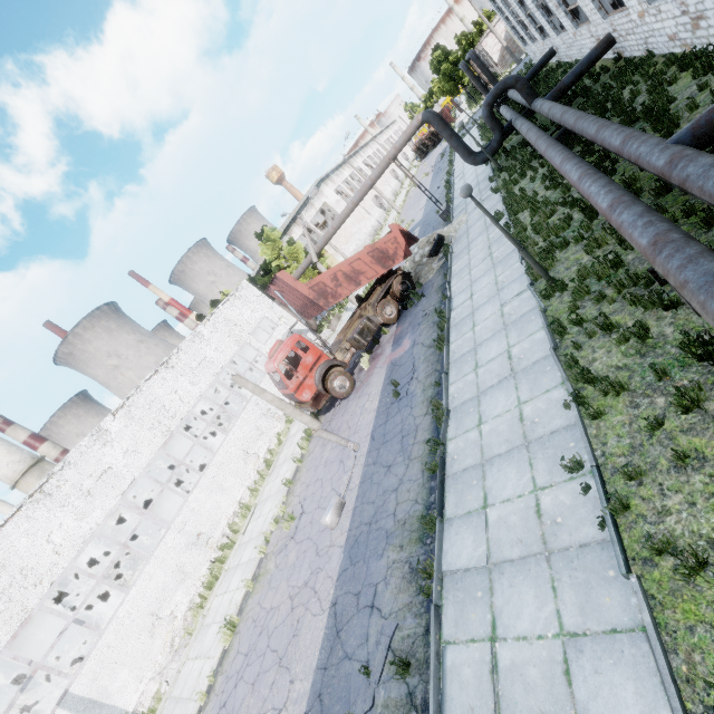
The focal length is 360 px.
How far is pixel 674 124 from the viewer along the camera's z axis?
9070mm

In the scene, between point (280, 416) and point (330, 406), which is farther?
point (280, 416)

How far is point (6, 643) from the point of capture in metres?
11.6

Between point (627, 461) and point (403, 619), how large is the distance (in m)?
4.65

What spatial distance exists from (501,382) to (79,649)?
23.9 meters

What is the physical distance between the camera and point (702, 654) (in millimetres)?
3459

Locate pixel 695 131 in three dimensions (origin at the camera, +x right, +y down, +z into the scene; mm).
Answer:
(6213, -4145, 6551)

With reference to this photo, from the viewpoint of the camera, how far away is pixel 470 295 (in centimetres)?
1279

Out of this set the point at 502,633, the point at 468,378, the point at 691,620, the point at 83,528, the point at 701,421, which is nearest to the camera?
the point at 691,620

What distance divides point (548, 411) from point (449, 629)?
4.10m

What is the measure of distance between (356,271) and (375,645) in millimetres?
13761

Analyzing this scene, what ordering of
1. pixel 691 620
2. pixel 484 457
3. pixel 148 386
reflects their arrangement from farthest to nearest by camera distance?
pixel 148 386
pixel 484 457
pixel 691 620

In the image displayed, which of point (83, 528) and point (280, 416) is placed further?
point (280, 416)

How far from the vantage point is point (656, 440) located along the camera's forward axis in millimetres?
4969

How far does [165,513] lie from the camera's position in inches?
974

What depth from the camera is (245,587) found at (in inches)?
472

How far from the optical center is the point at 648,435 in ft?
16.6

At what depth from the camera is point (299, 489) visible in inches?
560

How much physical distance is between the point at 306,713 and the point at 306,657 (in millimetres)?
1015

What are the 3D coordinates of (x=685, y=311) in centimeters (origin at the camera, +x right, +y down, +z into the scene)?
(535, -74, 582)

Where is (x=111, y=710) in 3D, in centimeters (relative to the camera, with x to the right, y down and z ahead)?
(-840, 1206, 1220)

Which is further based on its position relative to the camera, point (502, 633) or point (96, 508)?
point (96, 508)

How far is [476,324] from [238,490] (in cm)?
1498
